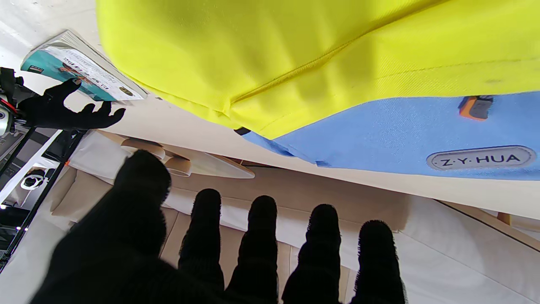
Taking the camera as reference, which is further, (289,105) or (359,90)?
(289,105)

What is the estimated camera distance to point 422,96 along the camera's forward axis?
165 mm

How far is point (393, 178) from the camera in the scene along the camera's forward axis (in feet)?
1.322

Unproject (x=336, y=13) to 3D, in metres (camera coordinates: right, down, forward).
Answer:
(0.048, -0.087, 0.140)

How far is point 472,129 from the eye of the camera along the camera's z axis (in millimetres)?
169

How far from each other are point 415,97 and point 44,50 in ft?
1.818

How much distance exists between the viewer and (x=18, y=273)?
741 millimetres

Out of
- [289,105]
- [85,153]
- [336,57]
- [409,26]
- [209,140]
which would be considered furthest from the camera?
[85,153]

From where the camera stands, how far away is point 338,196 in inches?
20.31

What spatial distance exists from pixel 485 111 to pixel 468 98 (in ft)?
0.047

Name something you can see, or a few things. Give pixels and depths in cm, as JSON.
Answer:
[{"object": "book", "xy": [80, 69], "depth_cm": 41.9}]

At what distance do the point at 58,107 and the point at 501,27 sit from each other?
1.935ft

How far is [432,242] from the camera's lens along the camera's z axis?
1.451 feet

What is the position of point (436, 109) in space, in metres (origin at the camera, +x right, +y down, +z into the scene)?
(0.133, -0.035, 0.170)

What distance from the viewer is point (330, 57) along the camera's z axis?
163 mm

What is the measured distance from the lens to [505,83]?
4.75 inches

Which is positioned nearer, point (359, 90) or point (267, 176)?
point (359, 90)

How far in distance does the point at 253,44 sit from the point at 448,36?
4.59 inches
